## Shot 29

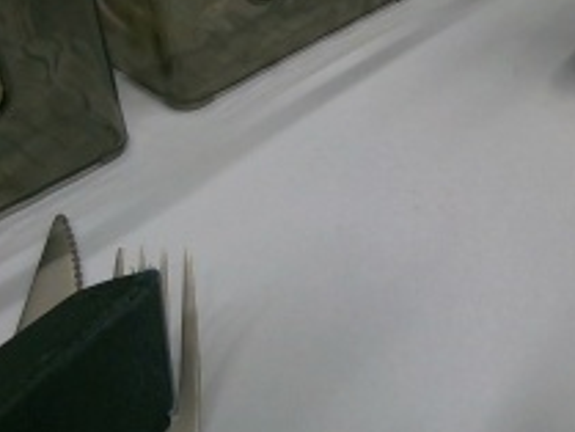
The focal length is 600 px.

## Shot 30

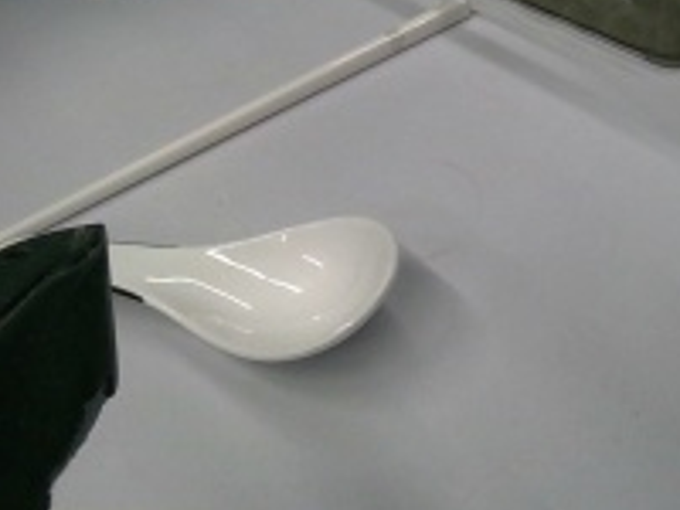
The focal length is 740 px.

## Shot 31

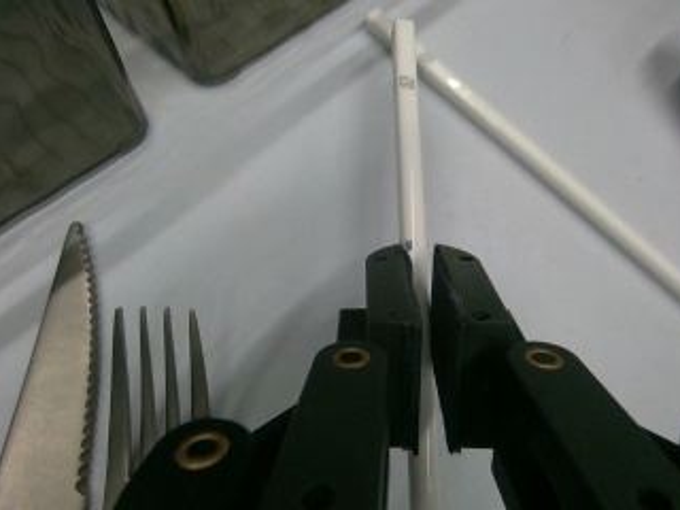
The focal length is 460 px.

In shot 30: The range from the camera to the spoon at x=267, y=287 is 18.6 cm.
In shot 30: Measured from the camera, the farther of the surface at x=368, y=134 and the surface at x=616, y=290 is the surface at x=368, y=134.
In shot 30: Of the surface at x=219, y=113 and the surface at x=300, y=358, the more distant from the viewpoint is the surface at x=219, y=113.
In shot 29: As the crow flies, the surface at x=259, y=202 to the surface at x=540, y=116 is 12.6 cm.
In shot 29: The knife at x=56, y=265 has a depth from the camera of 18.5 cm.
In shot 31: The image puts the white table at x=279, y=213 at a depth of 14.6 cm.
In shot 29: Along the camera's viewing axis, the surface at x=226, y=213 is 20.2 cm out.
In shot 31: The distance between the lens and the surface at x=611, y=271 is 13.9 cm.
